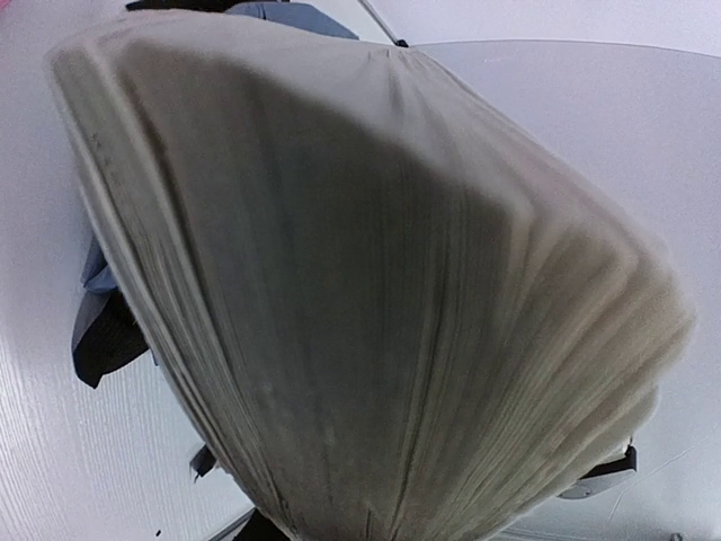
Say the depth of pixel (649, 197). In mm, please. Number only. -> 554
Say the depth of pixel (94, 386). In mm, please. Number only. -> 219
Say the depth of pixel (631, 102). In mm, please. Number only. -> 557
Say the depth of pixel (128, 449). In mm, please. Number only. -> 244
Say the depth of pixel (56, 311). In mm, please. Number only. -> 195
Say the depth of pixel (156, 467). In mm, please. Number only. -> 267
